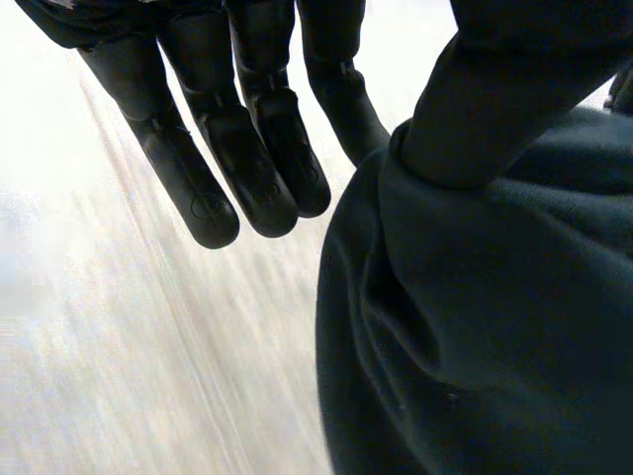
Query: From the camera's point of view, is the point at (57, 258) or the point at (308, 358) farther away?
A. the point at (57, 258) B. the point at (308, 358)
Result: B
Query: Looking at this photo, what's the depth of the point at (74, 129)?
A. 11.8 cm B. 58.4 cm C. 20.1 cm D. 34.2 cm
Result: B
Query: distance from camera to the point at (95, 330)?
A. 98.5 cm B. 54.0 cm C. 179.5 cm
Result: B
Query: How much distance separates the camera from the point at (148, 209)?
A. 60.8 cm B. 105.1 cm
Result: A
